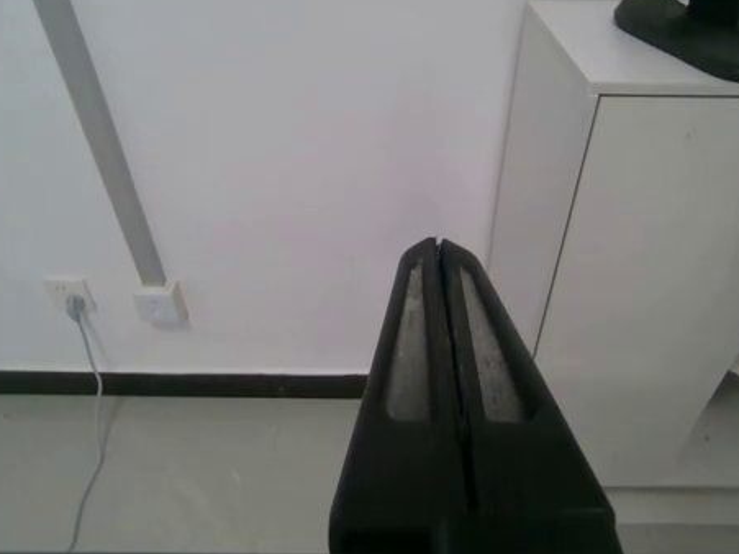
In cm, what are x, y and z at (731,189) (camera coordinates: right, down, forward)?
(27.9, -6.8, 39.8)

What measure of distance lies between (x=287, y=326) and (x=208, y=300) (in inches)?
4.83

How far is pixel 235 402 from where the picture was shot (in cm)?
93.2

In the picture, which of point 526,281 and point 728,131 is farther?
point 526,281

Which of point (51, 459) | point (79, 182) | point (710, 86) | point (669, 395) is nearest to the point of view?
point (710, 86)

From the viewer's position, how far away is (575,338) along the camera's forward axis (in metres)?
0.502

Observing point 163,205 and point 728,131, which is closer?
point 728,131

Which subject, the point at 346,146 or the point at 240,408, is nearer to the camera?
the point at 346,146

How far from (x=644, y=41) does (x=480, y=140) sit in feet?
0.783

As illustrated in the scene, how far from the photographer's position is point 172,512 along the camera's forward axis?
80.7 cm

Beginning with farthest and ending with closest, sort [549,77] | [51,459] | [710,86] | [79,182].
1. [51,459]
2. [79,182]
3. [549,77]
4. [710,86]

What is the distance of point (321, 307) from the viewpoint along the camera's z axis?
2.656 ft

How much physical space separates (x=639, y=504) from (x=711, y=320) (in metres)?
0.426

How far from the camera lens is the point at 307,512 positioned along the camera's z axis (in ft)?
2.624

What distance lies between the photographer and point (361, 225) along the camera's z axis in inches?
28.21

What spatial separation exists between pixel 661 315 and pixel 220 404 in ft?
2.341

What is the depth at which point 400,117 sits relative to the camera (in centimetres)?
62.6

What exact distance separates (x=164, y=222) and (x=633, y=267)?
0.574 metres

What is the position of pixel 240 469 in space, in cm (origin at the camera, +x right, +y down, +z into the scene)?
(-20.3, 30.2, 84.8)

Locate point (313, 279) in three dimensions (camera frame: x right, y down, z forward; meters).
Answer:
(-0.080, 0.004, 0.776)

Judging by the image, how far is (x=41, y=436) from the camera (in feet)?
2.961

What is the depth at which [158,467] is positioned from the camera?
2.810 ft

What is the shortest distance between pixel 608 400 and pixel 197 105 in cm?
57.0
